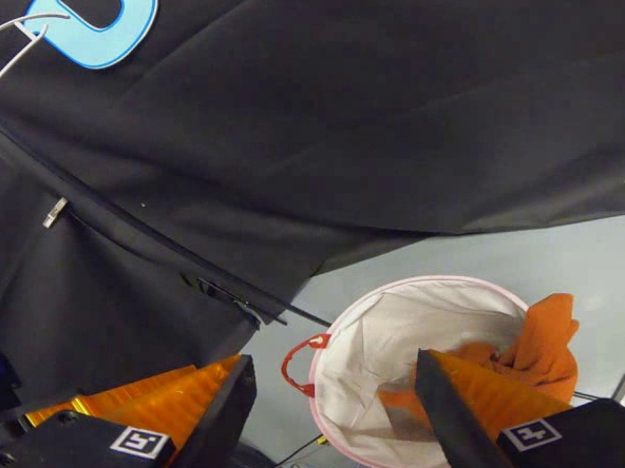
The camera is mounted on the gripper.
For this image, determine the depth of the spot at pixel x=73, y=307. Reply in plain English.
88 centimeters, roughly.

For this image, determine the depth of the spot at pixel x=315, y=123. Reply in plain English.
58 centimeters, roughly.

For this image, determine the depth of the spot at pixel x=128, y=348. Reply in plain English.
108 centimeters, roughly.

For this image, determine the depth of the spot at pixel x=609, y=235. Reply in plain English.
60 centimeters, roughly.

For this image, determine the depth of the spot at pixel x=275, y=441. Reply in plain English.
98 centimeters, roughly.

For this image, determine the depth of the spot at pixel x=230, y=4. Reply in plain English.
39 centimeters, roughly.

